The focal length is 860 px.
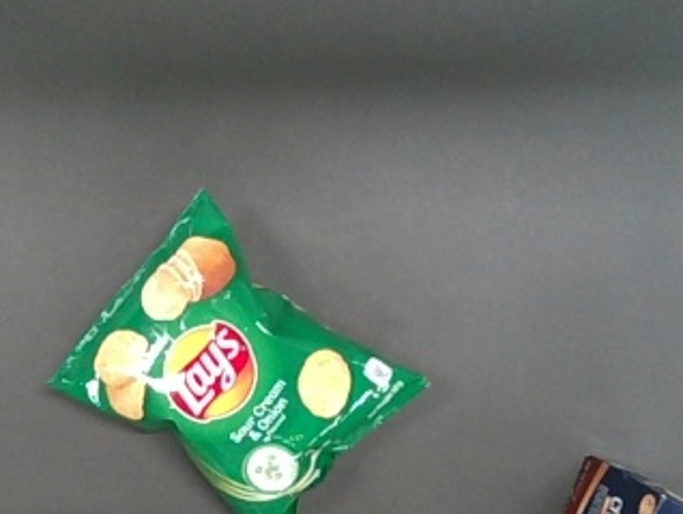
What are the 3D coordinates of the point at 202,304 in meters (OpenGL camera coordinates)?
(-0.089, -0.030, -0.544)

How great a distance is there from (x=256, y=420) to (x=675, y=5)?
1.313 feet

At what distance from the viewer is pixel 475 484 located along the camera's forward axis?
61.3 centimetres

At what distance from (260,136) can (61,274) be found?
16.7 centimetres

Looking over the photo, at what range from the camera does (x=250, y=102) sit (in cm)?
59.1

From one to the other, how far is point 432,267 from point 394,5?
18.0 cm

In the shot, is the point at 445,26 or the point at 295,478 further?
the point at 445,26

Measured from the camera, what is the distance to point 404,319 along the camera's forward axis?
1.985 ft

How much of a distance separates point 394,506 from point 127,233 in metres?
0.271

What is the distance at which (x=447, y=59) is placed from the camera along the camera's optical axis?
23.90 inches

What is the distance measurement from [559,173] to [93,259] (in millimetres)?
328

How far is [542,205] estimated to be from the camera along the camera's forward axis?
61.6 centimetres

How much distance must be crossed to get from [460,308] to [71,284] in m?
0.272

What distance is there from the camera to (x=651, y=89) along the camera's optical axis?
626mm

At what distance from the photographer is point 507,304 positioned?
0.612 meters

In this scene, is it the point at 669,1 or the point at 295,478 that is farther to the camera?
the point at 669,1

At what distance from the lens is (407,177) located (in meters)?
0.605

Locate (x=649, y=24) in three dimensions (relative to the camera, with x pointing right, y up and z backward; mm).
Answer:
(207, 156, -626)

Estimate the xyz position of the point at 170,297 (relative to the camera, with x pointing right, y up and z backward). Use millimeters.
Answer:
(-110, -26, -543)

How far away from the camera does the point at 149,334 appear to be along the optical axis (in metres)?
0.544
